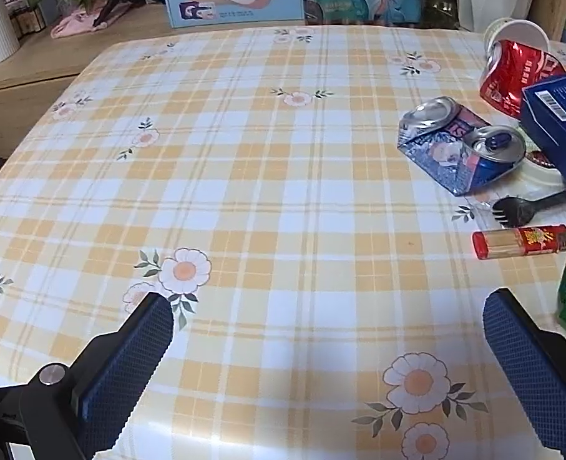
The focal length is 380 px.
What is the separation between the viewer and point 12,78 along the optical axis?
0.681m

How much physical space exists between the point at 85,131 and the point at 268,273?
0.985ft

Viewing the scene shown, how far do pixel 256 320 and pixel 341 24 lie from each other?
504 millimetres

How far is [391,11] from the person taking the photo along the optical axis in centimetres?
51.2

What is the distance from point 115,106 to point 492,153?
0.419 meters

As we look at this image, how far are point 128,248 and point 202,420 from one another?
148 mm

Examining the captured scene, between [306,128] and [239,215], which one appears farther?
[306,128]

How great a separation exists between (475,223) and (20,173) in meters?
0.470

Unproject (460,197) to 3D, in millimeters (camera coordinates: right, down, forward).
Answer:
(143, -24, 287)

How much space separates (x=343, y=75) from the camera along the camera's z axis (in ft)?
1.388

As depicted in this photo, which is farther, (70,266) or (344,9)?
(344,9)

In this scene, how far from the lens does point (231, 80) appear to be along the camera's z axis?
43.8 cm

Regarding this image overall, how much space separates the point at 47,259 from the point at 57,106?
0.287 m

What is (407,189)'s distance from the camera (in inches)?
11.76

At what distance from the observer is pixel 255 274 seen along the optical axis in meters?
0.264

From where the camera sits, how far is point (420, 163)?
1.025 ft

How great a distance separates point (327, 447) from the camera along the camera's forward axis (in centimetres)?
18.8

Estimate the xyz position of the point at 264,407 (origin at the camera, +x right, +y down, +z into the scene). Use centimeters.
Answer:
(-1.2, 10.3, 20.6)

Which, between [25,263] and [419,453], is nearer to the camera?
[419,453]

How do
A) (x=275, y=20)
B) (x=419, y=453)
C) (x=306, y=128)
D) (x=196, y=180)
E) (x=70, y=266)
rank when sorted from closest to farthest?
(x=419, y=453), (x=70, y=266), (x=196, y=180), (x=306, y=128), (x=275, y=20)

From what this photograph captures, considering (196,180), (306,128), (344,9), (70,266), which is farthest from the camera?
(344,9)

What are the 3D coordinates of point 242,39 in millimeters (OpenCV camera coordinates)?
(-66, -278, 517)

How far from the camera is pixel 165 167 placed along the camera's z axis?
0.344 m
